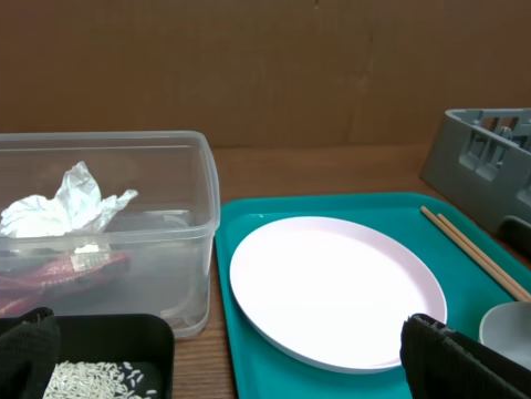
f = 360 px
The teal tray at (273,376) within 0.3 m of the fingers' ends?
yes

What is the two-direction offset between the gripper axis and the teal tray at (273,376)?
It's 0.031 m right and 0.160 m down.

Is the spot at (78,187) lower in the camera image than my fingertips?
No.

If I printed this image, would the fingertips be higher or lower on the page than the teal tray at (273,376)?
The fingertips are higher in the image.

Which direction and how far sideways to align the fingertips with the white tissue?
Approximately 0.184 m left.

